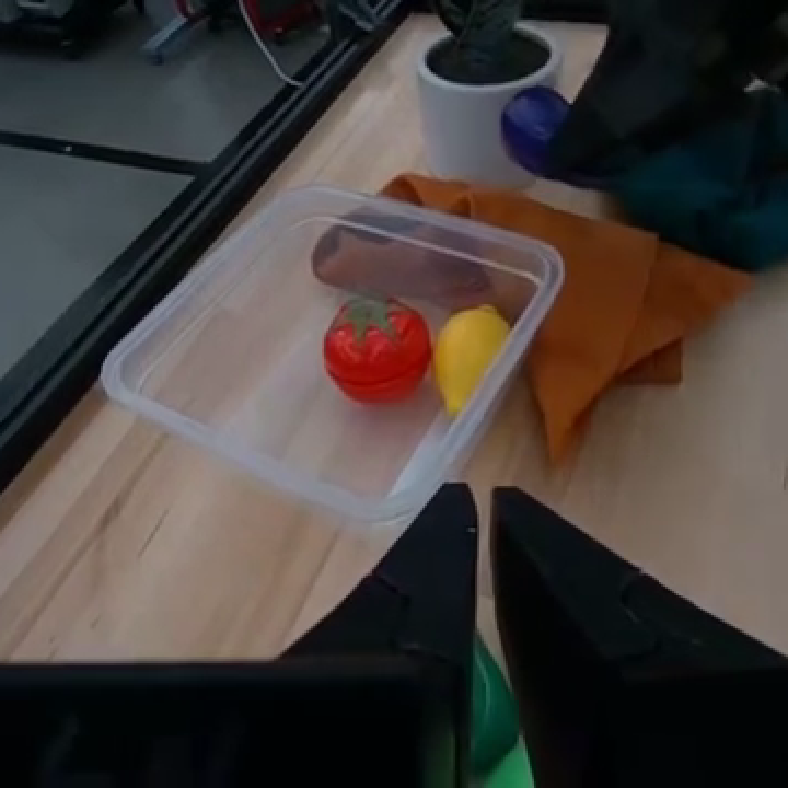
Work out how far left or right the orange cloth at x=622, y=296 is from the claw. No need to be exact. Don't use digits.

Eighty-six millimetres right

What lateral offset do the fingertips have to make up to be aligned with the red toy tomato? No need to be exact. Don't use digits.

Thirty-one millimetres left

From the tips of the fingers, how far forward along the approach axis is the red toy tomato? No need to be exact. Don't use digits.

Two hundred thirty millimetres

